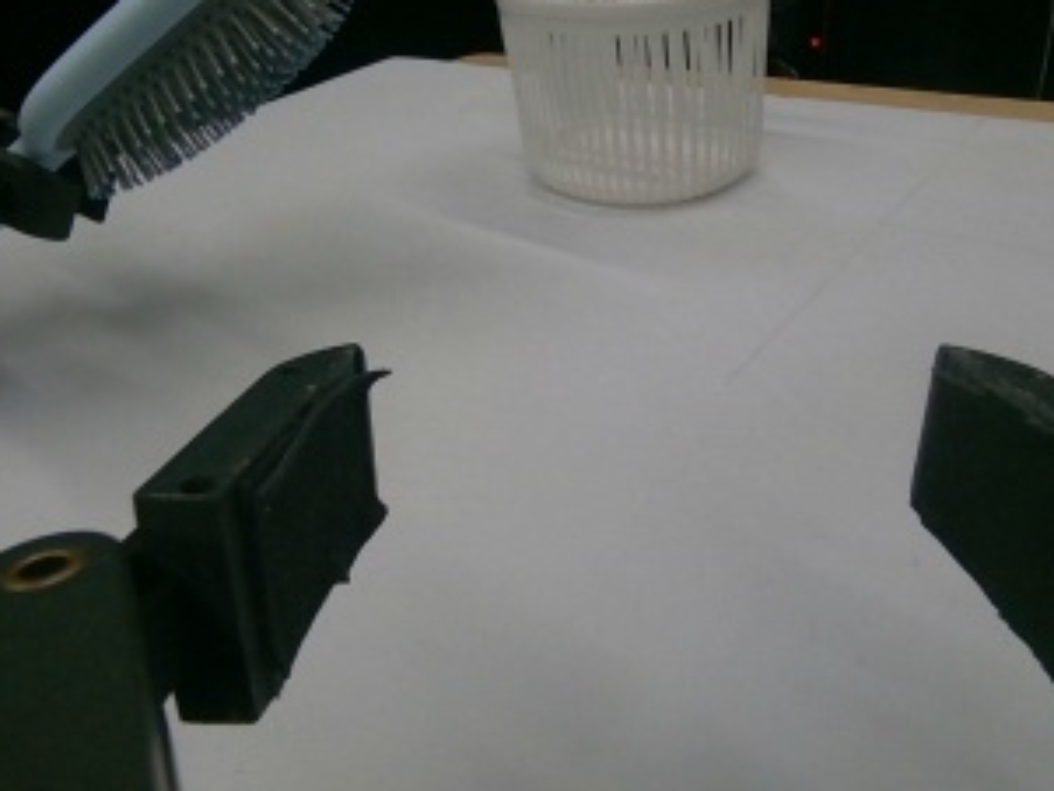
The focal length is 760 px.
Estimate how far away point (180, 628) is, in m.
0.069
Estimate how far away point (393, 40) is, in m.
1.473
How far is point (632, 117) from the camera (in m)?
0.338
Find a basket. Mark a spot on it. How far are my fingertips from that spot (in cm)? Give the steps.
Where the fingertips would meet: at (642, 429), depth ≈ 11.2 cm
Basket: at (632, 36), depth ≈ 31.5 cm
Forward = object depth - fingertip depth = 31.5 - 11.2 = 20.3 cm
Right of the fingertips ≈ 1.2 cm
Down from the fingertips ≈ -14.8 cm
Distance = sqrt(forward^2 + right^2 + down^2) = sqrt(20.3^2 + 1.2^2 + (-14.8)^2) = 25.2 cm
